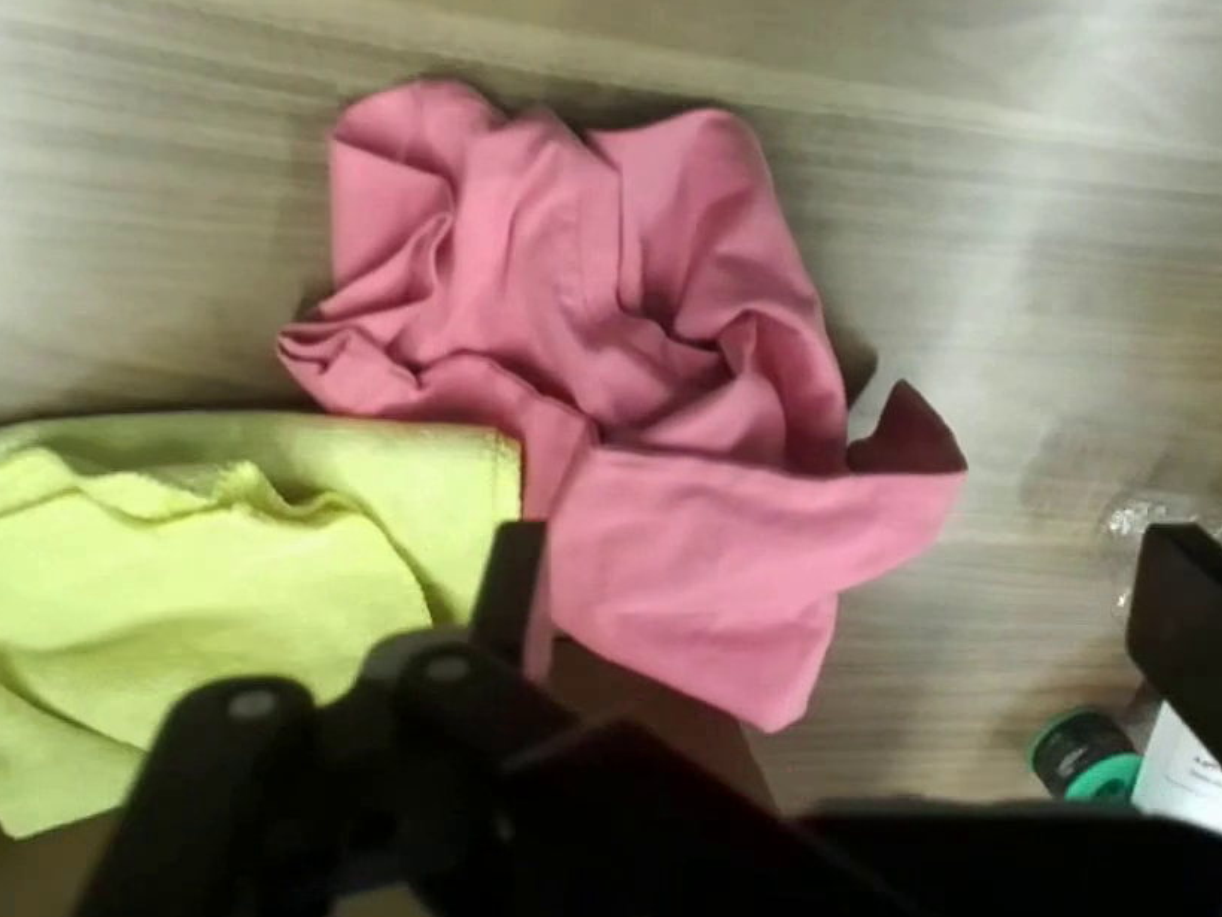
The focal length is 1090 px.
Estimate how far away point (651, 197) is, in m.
0.328
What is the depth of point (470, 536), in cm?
34.2
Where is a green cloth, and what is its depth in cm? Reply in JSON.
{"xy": [154, 553], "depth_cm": 32.4}
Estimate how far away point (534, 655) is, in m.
0.133
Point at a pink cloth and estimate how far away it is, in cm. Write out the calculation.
Position in the image: (571, 307)
Endpoints: (361, 103), (868, 579)
Apparent size = √((868 - 361)² + (579 - 103)²) = 695 px
Actual size ≈ 20.6 cm
Depth = focal length · actual size / apparent size = 1090 · 20.6 / 695 = 32.3 cm
